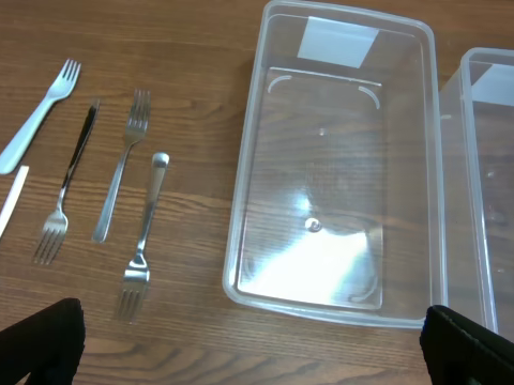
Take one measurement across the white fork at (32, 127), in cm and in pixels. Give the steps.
Physical size ≈ 16.3 cm
Edges: (0, 173), (78, 63)
Size in the image = sqrt((78 - 0)^2 + (173 - 63)^2) = 135 px
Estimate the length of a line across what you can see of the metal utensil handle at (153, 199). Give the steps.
Physical size ≈ 10.6 cm
Edges: (146, 242), (161, 153)
Size in the image = sqrt((161 - 146)^2 + (242 - 153)^2) = 90 px
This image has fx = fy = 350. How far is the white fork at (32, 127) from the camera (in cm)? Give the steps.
Depth = focal length * physical size / size in the image = 350 * 16.3 / 135 = 42.3 cm
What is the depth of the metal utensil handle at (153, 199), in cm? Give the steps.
Depth = focal length * physical size / size in the image = 350 * 10.6 / 90 = 41.2 cm
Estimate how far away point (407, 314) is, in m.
0.37
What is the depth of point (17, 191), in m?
0.38
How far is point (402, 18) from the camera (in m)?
0.37
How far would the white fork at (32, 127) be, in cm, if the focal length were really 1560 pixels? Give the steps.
Depth = focal length * physical size / size in the image = 1560 * 16.3 / 135 = 188.4 cm
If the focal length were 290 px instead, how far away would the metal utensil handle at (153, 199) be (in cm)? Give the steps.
Depth = focal length * physical size / size in the image = 290 * 10.6 / 90 = 34.2 cm
